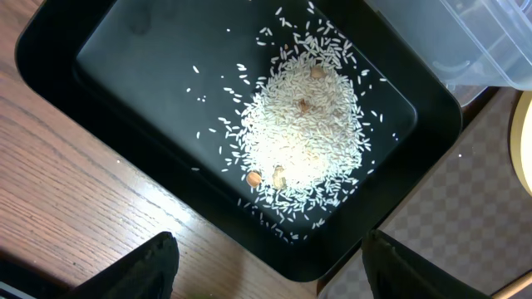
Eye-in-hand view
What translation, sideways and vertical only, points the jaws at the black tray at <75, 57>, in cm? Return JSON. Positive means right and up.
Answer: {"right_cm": -15.0, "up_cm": 4.5}
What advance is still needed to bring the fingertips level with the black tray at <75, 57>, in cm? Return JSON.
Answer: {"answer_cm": 14.8}
